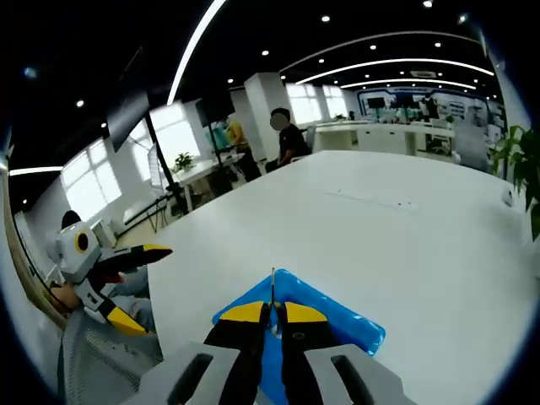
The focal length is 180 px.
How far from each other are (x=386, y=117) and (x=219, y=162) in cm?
458.0

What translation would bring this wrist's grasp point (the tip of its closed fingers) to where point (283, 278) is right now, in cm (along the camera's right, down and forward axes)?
(1.0, 2.4, 10.9)

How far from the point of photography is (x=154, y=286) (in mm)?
339

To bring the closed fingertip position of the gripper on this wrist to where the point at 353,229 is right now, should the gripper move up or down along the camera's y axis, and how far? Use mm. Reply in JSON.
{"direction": "up", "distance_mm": 31}

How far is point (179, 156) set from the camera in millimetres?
2673

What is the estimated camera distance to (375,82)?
3.845 m

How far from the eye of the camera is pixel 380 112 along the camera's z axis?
361.7 centimetres

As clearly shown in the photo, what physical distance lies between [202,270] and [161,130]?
417.6 centimetres

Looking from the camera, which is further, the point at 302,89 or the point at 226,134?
the point at 302,89

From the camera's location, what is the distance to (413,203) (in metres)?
0.359

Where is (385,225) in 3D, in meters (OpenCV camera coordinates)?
(0.244, 0.022, 0.331)

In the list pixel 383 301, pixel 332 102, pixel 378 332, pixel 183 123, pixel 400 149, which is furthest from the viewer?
pixel 332 102

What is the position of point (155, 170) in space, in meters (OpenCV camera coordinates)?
(-0.559, -0.213, 0.702)

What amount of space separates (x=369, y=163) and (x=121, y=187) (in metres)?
4.400

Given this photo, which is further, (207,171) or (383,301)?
(207,171)

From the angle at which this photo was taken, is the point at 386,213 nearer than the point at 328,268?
No

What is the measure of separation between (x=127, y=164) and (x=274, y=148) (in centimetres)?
342.1

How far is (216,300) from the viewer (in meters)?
0.277

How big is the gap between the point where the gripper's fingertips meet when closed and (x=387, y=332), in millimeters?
167

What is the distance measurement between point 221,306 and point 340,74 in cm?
632.3

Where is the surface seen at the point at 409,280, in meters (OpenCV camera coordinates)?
(0.212, 0.101, 0.202)

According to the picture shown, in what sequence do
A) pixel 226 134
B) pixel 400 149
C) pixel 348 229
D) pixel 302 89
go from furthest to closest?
pixel 302 89, pixel 400 149, pixel 226 134, pixel 348 229

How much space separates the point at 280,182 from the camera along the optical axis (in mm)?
737

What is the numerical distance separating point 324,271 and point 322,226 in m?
0.134

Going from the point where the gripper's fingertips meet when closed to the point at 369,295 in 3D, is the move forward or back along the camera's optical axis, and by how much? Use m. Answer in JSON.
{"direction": "forward", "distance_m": 0.087}

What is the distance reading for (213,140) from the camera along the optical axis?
5.458 ft

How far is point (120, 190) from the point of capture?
287.2cm
